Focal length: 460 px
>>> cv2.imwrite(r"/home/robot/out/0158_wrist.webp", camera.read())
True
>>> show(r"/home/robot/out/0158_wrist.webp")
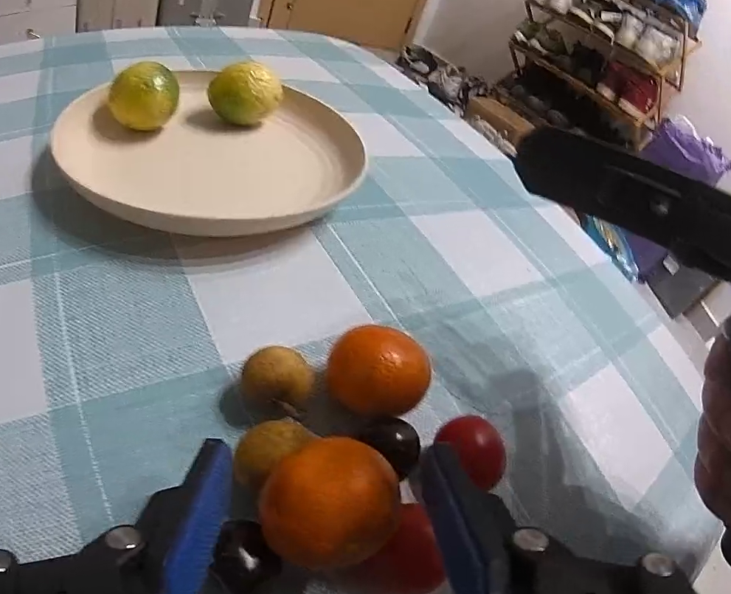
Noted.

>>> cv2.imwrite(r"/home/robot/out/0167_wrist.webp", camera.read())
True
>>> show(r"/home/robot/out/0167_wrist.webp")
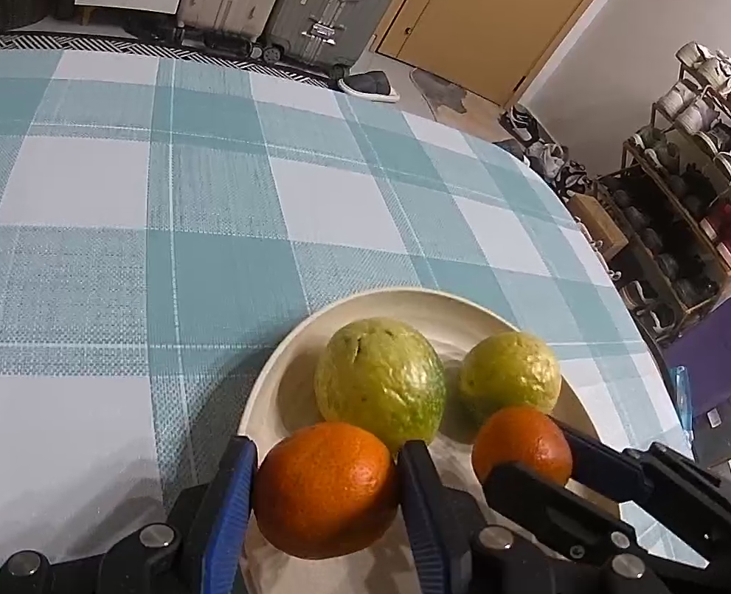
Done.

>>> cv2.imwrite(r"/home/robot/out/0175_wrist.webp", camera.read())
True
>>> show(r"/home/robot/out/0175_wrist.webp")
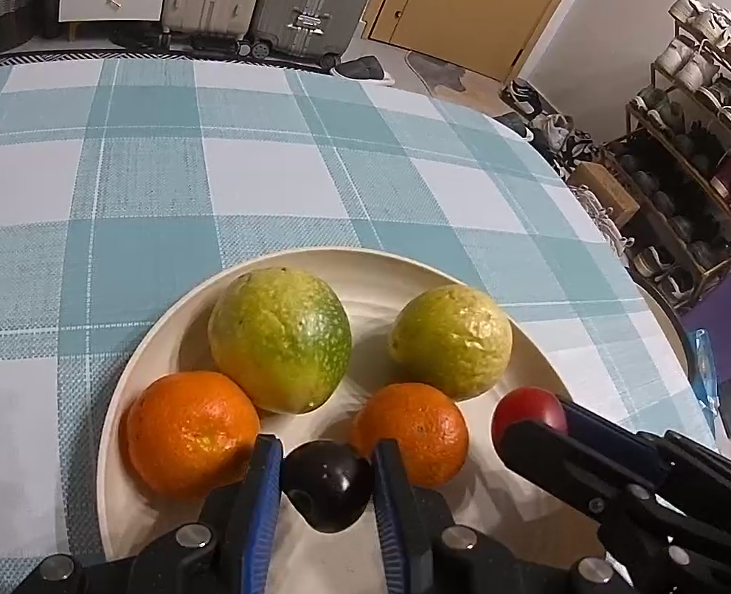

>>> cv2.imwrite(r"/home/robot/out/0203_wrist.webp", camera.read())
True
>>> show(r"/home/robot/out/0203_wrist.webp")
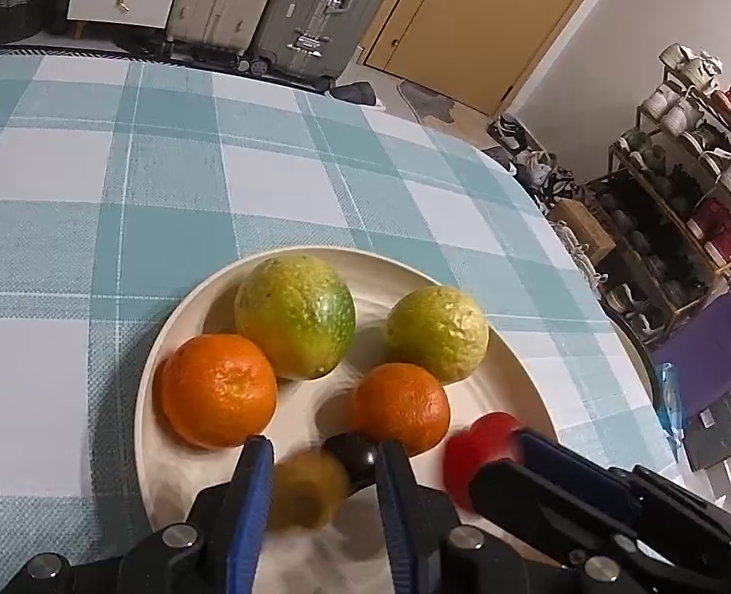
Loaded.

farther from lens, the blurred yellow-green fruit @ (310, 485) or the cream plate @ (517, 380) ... The cream plate
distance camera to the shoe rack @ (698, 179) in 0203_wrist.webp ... 148.1 cm
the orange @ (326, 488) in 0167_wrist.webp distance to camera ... 10.8 cm
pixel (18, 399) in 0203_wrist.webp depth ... 14.7 cm
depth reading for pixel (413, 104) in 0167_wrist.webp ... 193.4 cm
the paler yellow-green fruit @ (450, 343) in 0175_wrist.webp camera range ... 18.5 cm
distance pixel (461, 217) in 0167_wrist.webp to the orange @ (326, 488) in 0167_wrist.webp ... 31.6 cm
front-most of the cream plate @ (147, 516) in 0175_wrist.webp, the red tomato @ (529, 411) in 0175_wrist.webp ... The cream plate
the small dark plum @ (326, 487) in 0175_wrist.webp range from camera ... 11.5 cm
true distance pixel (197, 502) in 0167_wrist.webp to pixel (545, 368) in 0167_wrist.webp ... 18.0 cm
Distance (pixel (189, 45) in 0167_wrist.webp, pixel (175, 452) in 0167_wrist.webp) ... 176.0 cm
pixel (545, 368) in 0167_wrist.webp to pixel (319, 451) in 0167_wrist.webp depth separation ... 10.0 cm
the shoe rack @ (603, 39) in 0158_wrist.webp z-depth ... 144.4 cm
